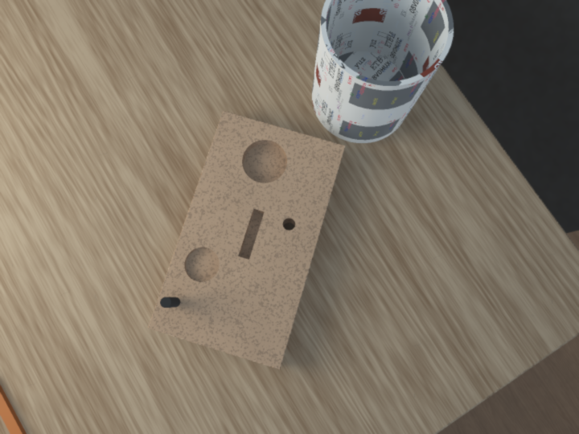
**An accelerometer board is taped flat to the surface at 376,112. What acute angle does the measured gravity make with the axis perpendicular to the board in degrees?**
90

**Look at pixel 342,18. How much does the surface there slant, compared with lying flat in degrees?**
90

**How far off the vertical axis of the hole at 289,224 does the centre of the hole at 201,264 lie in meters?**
0.08

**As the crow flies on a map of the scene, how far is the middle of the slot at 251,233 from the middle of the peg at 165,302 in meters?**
0.09

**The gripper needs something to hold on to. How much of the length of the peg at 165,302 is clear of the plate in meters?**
0.03

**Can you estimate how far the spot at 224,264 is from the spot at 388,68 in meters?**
0.25

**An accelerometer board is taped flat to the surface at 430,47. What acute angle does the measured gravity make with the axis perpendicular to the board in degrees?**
90

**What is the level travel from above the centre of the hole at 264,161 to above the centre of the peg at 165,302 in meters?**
0.14

